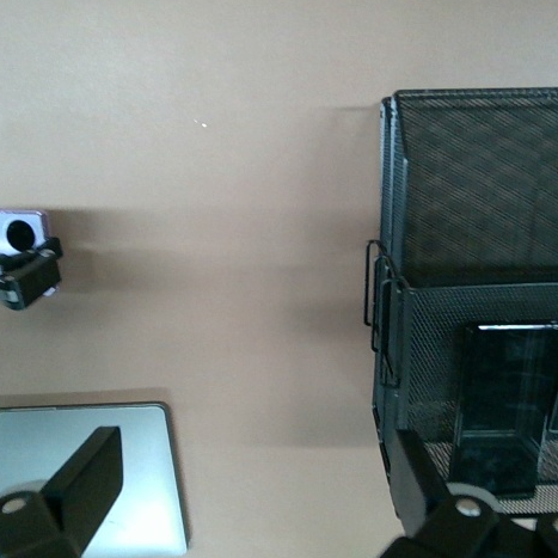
Question: How far do the arm's fingertips sit from the long black slab phone near (503, 403)? Measure in centimetres. Answer in JSON.
Answer: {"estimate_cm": 26.7}

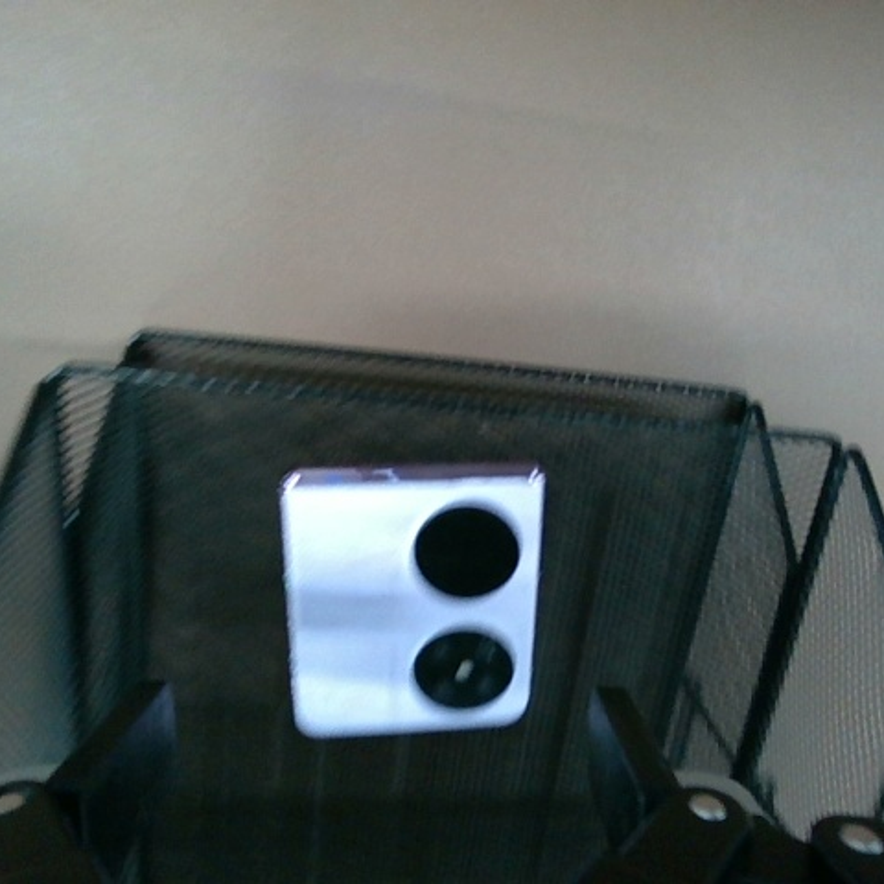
Question: How far do the arm's fingertips sit from the phone near (415, 597)? Measure in centimetres. Answer in JSON.
Answer: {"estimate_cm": 4.7}

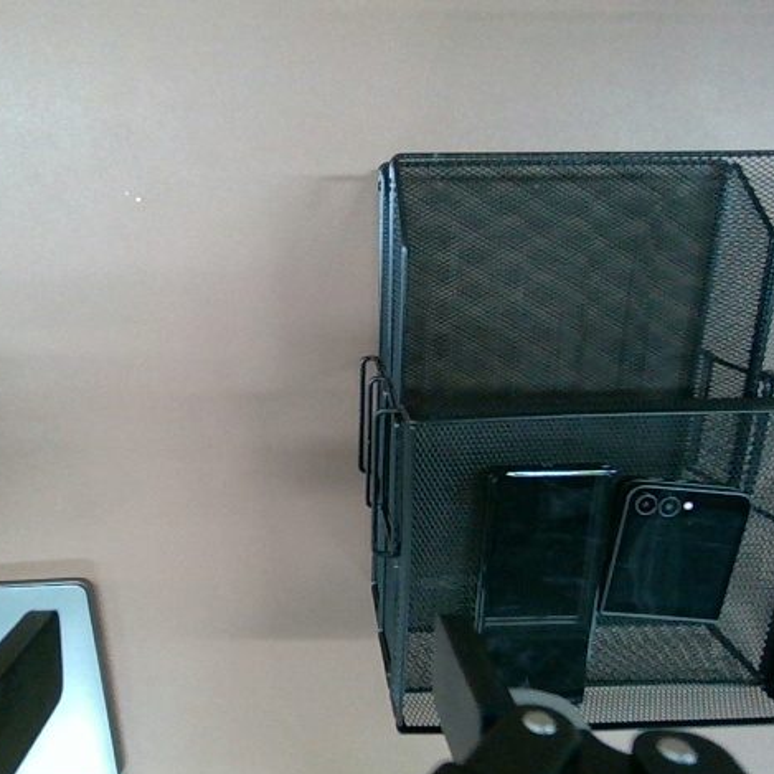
Question: How far do the arm's fingertips sit from the long black phone near (545, 555)? Measure in centimetres. Answer in JSON.
Answer: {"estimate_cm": 25.5}

